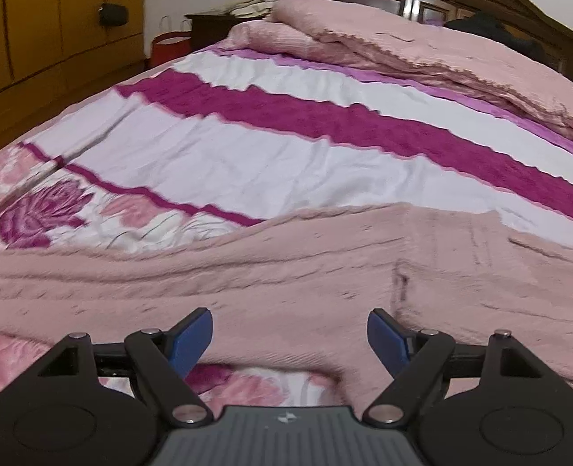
The photo places the spot at pixel [366, 312] at a depth of 23.8 centimetres.
In this image, the depth of the spot at pixel [57, 156] is roughly 35.3 centimetres.
From the viewpoint of this photo, the spot at pixel [146, 19] is 197.6 centimetres away.
Measured from the camera, the spot at pixel [19, 263] is 22.6 centimetres away.
Measured in 3D, the distance from the spot at pixel [146, 19] to the spot at pixel [19, 263] is 254.0 centimetres.
From the look of it, the spot at pixel [276, 149] is 42.1 centimetres from the camera.
